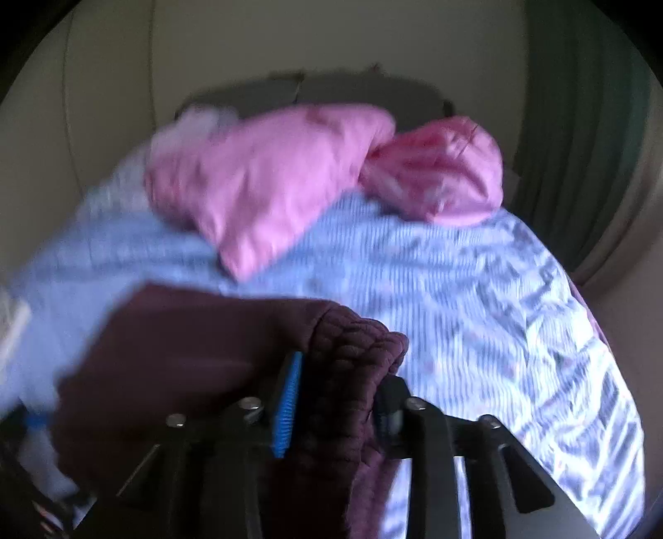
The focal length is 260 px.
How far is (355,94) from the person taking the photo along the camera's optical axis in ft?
3.96

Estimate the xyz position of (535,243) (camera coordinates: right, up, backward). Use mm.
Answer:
(431, 89, -422)

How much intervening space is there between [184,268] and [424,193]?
41.9 centimetres

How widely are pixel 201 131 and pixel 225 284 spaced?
34.01 inches

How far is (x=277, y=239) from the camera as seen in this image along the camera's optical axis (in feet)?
1.10

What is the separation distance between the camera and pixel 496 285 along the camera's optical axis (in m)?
0.33

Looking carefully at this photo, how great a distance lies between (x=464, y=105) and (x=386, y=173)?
1496 mm

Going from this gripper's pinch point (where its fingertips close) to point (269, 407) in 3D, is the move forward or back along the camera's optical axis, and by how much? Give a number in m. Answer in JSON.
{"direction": "back", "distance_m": 0.056}

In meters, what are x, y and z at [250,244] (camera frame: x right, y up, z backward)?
(-0.114, 0.053, -0.325)

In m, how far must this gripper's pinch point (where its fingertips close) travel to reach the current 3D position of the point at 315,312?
0.03

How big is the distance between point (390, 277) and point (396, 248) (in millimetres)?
52

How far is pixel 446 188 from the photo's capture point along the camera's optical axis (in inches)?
15.39

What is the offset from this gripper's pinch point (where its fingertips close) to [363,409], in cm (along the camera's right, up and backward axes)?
(0.9, -1.2, 3.8)

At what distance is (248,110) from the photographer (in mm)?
1242

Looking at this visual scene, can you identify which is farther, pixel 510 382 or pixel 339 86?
pixel 339 86

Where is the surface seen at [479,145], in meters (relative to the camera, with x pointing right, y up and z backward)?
(0.286, 0.277, -0.395)

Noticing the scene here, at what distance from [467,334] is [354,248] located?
0.645 feet

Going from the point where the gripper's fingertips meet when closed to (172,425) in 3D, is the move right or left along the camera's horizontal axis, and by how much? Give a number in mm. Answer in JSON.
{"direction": "left", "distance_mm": 52}

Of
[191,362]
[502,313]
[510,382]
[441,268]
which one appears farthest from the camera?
[441,268]

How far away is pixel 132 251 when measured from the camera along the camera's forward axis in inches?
13.45

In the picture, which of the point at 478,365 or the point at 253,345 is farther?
the point at 478,365

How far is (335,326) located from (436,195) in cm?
37.0

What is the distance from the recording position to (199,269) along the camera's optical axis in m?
0.34

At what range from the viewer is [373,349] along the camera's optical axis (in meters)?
0.11

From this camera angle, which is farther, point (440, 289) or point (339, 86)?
point (339, 86)

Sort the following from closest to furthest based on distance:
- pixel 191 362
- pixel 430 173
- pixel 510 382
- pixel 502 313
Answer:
pixel 191 362 < pixel 510 382 < pixel 502 313 < pixel 430 173

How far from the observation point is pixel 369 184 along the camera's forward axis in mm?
478
